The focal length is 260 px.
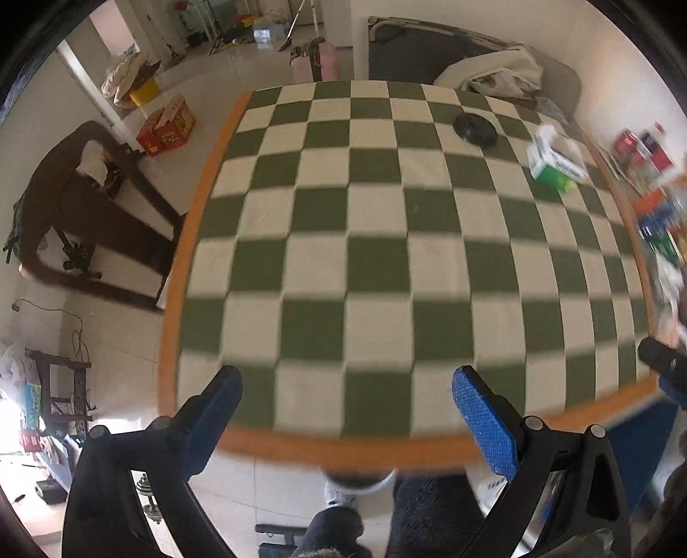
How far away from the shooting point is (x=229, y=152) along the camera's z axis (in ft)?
1.296

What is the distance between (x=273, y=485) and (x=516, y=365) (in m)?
1.064

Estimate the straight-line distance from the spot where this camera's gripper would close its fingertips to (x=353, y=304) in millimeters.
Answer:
169

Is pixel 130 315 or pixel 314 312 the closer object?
pixel 314 312

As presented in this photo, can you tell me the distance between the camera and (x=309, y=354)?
0.283m

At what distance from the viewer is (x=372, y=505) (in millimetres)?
769

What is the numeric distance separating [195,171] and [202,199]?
145.3 centimetres

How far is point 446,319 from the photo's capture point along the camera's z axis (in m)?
0.288

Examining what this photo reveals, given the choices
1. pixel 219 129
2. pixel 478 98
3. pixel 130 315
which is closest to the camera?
pixel 478 98

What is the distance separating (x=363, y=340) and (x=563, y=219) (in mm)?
406

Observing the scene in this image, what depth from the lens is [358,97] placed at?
42.9 centimetres

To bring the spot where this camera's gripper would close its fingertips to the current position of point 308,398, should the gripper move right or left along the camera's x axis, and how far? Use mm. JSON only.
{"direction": "left", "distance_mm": 42}

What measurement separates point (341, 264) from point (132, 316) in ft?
4.761

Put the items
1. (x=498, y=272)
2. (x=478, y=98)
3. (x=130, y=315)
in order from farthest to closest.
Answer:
(x=130, y=315) > (x=478, y=98) > (x=498, y=272)

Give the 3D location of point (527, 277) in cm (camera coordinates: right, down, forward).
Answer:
(24.7, -2.2, 29.9)

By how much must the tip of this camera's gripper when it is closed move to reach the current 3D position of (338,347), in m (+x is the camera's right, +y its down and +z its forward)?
(-0.008, 0.025, 0.154)

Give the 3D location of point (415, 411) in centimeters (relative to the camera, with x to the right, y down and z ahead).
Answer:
(7.5, 12.9, 25.9)

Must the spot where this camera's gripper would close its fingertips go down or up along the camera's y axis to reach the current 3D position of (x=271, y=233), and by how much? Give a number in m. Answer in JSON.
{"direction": "up", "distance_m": 0.114}

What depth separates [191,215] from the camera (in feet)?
1.162

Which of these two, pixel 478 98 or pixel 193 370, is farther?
pixel 478 98

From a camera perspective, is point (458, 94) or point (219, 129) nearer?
point (458, 94)

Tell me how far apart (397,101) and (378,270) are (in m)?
0.382

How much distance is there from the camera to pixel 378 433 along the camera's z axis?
25.3 centimetres

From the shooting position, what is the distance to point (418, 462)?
240 mm

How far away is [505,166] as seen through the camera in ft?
1.193

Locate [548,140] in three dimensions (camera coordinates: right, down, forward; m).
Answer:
(0.352, -0.265, 0.298)

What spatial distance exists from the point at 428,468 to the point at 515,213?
14.59 inches
